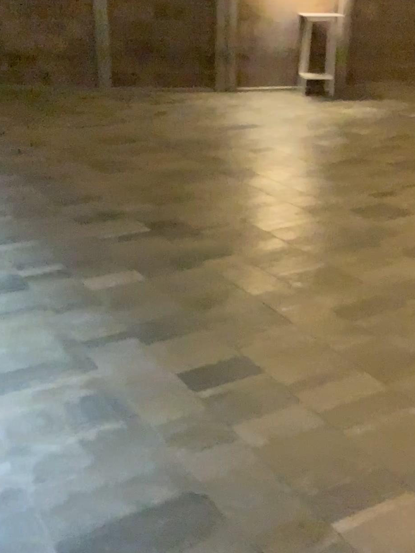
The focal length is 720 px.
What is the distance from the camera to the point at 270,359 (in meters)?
3.69

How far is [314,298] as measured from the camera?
4402 mm

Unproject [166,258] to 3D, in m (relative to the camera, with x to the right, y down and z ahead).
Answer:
(-0.29, -0.12, 4.99)

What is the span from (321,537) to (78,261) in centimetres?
294

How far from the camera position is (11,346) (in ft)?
12.5

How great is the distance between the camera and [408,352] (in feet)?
12.4

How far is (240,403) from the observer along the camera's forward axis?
10.8ft

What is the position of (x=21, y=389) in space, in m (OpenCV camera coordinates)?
(-0.89, 0.54, 3.41)

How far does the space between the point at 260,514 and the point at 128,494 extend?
1.67 ft

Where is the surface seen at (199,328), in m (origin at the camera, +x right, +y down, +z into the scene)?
(-0.04, 0.30, 4.01)

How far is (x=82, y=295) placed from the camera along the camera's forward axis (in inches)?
174

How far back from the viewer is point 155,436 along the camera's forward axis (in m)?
3.06

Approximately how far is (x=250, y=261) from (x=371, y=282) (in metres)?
0.84

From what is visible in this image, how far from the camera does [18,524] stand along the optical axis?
8.33 feet

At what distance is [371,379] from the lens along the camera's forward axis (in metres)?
3.51
